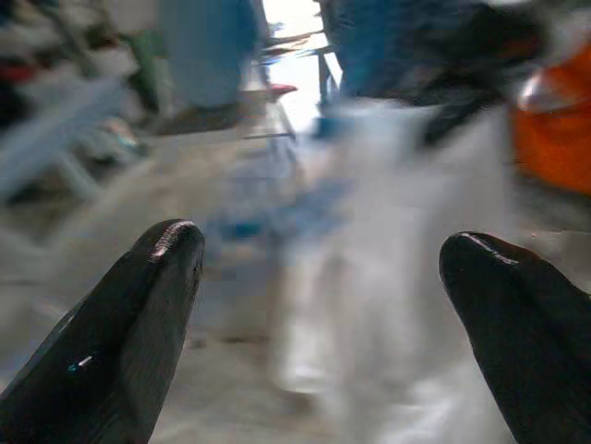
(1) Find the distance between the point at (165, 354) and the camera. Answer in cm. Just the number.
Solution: 7.6
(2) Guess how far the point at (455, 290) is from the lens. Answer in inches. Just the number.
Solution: 3.8
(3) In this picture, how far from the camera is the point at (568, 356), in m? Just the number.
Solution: 0.060
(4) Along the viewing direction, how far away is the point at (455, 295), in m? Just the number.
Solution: 0.096
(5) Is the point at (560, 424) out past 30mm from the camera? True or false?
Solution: true
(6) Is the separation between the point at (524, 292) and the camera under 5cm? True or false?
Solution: false
